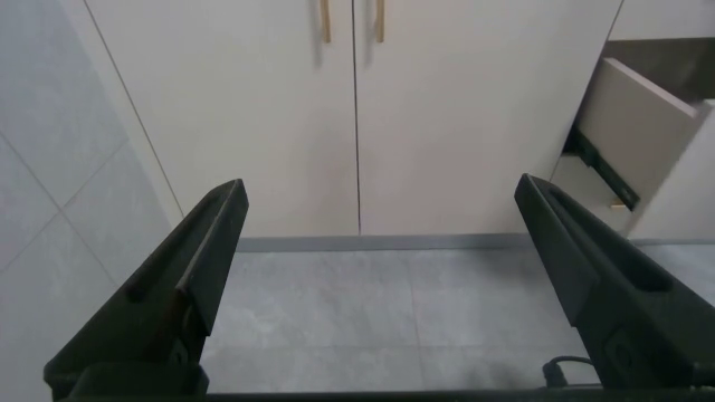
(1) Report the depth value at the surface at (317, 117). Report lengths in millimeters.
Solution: ~654 mm
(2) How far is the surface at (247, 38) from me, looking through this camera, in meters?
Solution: ~0.557 m
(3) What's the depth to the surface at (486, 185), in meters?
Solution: ~0.776 m
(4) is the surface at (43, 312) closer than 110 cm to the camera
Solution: Yep
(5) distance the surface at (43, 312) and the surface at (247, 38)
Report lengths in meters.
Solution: ~0.483 m
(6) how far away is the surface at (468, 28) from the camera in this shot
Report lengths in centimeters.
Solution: ~55.5 cm
